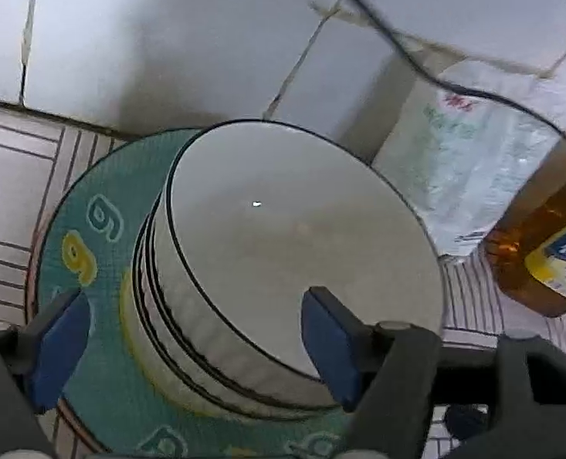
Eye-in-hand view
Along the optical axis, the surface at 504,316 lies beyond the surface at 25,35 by 11.9 cm.
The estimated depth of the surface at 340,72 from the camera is 33.8 cm.
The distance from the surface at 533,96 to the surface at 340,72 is 12.1 cm.
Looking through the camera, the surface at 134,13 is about 29.4 cm away.
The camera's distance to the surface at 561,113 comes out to 33.3 cm.
